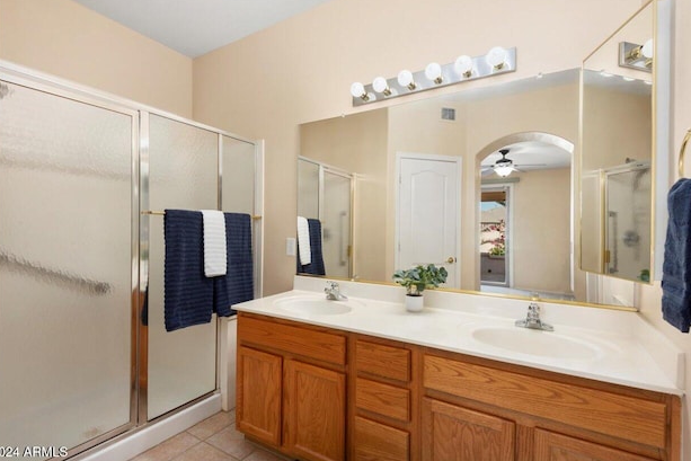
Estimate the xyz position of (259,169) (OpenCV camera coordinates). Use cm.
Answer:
(-64, -45, 243)

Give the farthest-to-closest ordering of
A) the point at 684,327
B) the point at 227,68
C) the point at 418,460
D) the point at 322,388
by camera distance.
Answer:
the point at 227,68
the point at 322,388
the point at 418,460
the point at 684,327

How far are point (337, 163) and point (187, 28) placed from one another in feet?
5.17

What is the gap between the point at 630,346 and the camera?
1185mm

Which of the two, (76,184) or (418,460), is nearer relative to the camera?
(418,460)

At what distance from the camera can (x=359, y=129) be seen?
6.59 feet

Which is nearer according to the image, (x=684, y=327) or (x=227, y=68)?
(x=684, y=327)

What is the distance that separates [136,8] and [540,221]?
9.23 ft

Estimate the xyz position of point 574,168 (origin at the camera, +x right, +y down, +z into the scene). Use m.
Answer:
(1.02, -0.28, 1.44)

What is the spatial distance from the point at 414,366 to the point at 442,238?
722mm

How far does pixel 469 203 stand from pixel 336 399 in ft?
3.76

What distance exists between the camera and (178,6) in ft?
7.14

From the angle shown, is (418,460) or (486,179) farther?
(486,179)

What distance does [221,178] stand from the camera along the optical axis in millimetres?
2290

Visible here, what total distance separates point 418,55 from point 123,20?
2.12 m

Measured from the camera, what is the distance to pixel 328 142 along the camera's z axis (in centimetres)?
212

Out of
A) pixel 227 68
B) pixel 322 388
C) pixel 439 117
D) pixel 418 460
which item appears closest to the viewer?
pixel 418 460

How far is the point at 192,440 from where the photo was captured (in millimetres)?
1924

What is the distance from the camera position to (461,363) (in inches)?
46.0

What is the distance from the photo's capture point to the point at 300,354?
5.07 ft

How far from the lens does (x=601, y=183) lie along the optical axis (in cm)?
126

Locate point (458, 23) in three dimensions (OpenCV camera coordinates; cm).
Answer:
(59, -108, 170)

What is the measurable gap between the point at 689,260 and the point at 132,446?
8.00ft
